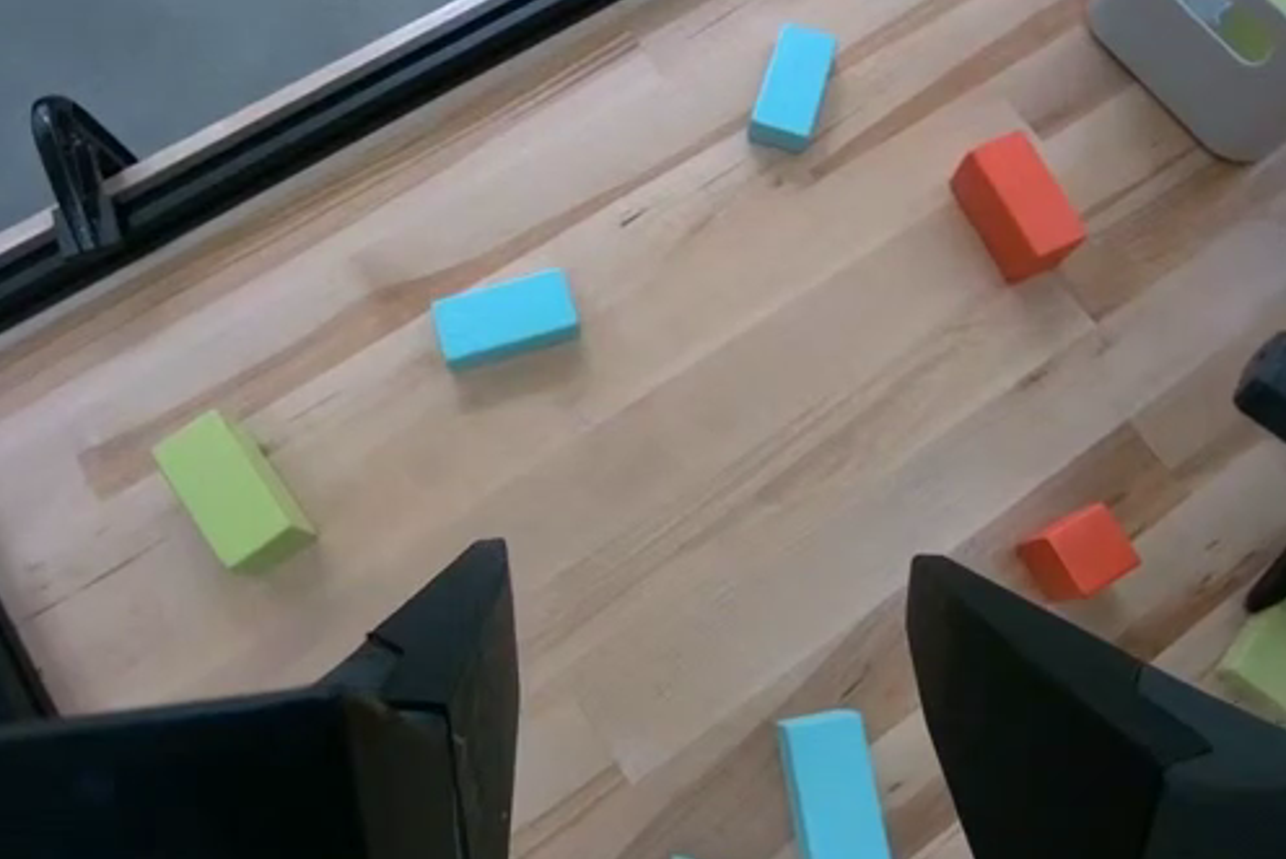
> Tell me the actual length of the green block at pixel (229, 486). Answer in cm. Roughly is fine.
7 cm
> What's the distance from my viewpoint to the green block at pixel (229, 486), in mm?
329 mm
